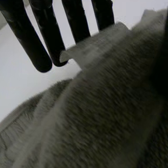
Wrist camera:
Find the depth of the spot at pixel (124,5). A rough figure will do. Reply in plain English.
Estimated at 35 centimeters.
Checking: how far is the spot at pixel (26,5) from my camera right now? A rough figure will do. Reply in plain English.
Roughly 60 centimeters.
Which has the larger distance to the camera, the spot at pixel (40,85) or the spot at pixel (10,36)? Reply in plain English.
The spot at pixel (10,36) is further away.
